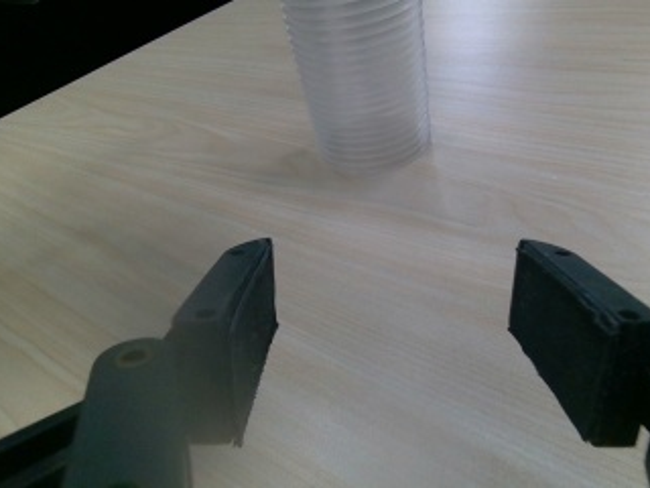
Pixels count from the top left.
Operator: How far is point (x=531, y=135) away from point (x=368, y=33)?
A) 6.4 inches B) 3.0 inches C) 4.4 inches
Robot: C
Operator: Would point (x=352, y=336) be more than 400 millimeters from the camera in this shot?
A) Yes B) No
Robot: B
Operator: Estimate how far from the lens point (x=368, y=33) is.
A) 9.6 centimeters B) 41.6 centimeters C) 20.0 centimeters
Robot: C
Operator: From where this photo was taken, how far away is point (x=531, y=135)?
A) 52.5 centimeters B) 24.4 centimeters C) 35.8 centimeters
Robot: B
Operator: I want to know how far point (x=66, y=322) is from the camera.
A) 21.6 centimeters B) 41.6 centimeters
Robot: A
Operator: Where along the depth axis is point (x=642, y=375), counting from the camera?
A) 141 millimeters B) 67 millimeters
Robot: B
